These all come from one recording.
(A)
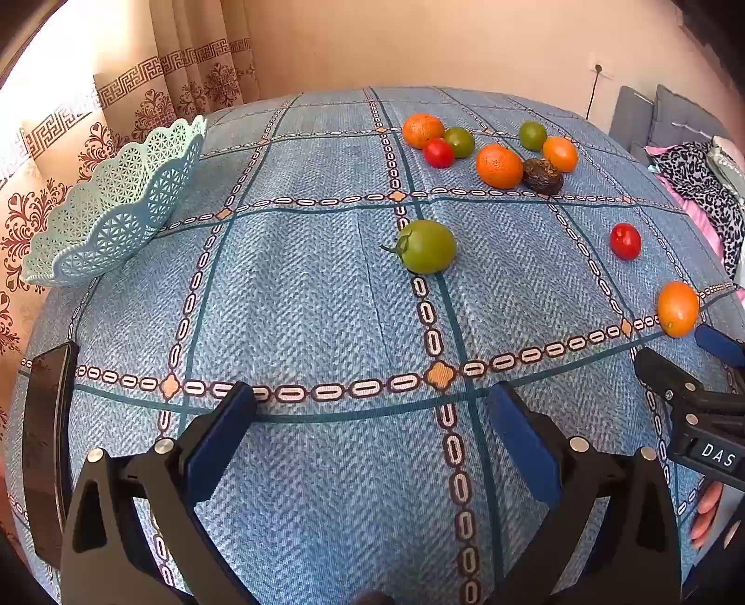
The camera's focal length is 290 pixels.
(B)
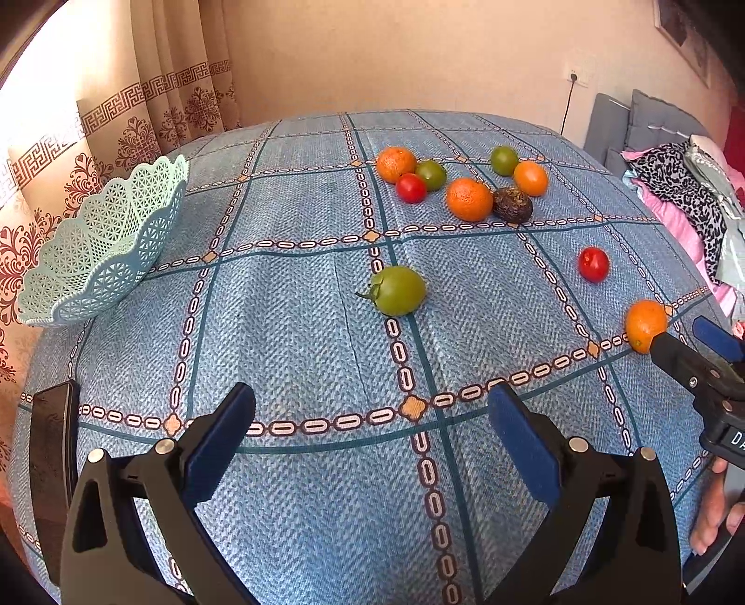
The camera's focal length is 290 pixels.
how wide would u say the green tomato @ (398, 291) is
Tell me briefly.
Around 3.0 cm across.
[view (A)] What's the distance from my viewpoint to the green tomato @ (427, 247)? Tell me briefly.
I'd say 13.3 cm.
